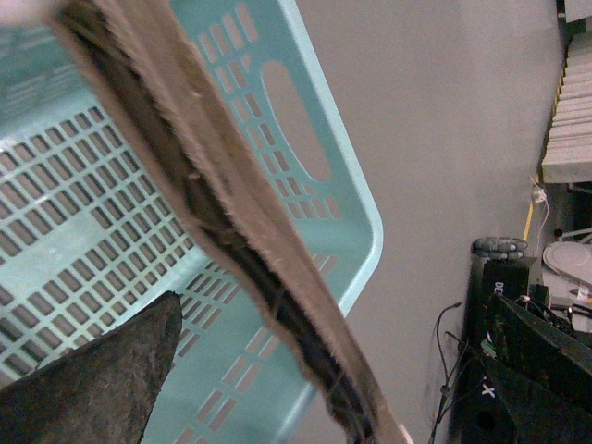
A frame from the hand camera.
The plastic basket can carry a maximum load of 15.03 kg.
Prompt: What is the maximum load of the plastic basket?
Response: 15.03 kg

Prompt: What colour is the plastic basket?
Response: Pale blue-green

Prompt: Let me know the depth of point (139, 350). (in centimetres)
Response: 8.0

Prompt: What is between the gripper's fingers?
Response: A long brown object

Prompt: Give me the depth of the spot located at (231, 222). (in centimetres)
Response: 8.0

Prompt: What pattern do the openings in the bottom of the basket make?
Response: They form rows of small, narrow slots.

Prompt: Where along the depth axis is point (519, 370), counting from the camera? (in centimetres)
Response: 8.7

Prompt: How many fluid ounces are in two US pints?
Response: 32 US fluid ounces

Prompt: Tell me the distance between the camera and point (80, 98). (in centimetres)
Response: 33.3

